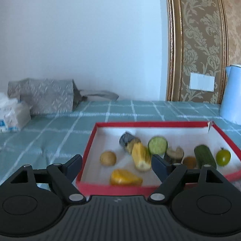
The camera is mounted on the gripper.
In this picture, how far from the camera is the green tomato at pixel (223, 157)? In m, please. 0.211
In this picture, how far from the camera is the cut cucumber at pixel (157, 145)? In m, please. 0.221
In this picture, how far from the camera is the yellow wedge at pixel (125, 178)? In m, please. 0.181
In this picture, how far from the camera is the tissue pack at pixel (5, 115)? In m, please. 0.314
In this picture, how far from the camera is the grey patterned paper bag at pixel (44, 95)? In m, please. 0.442
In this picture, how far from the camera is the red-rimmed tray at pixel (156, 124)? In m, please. 0.337
